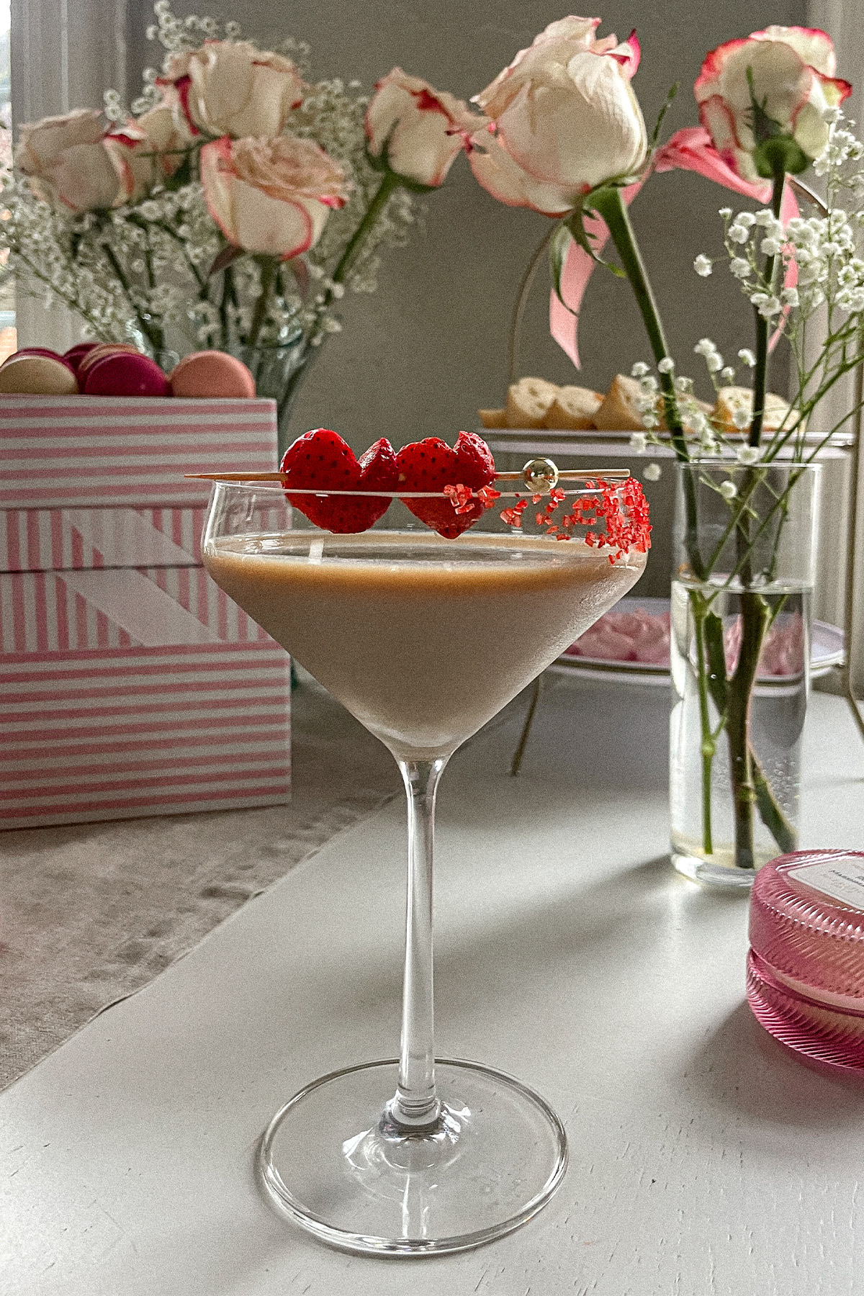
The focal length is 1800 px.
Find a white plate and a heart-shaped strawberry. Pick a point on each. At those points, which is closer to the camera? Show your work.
White plate: at (658, 674), depth ≈ 77.1 cm
Heart-shaped strawberry: at (340, 474), depth ≈ 49.7 cm
Compare the depths: 49.7 < 77.1
Answer: heart-shaped strawberry
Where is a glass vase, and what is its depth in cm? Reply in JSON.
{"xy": [740, 662], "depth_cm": 69.3}
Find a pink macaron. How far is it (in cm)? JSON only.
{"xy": [126, 377], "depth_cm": 75.7}
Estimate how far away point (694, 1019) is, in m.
0.615
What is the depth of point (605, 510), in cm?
50.8
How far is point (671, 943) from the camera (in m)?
0.665
